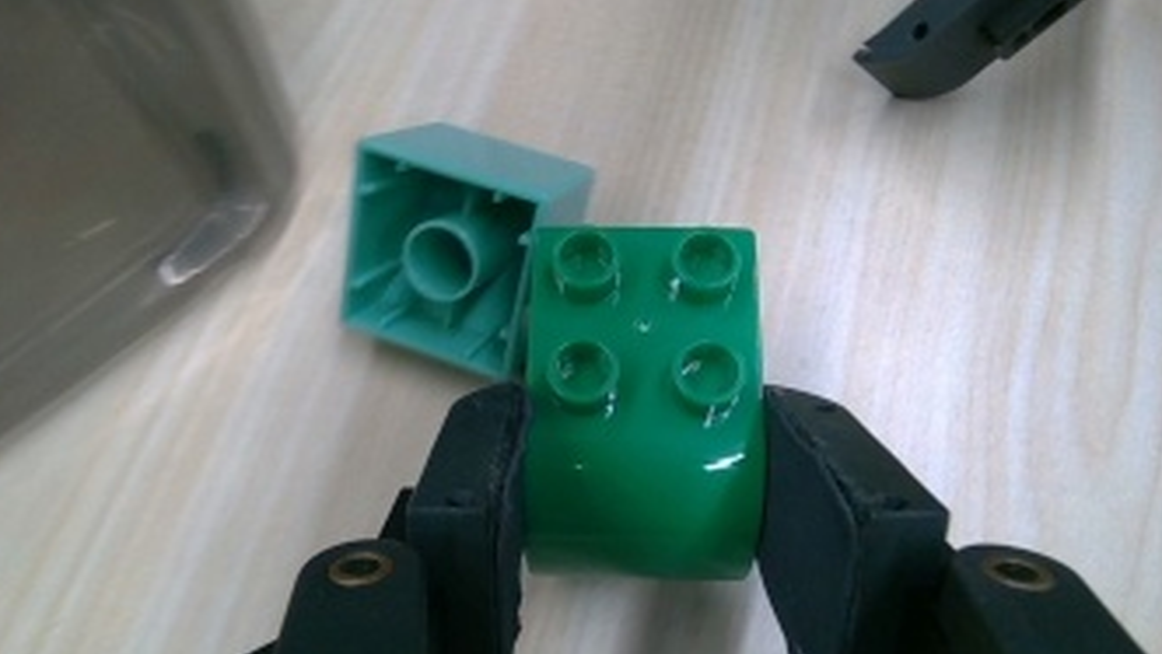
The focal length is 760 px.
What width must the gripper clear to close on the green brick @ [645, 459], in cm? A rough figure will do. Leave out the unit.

3

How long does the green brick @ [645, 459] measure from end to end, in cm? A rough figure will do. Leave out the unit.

4

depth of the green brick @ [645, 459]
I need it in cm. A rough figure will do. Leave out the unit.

9

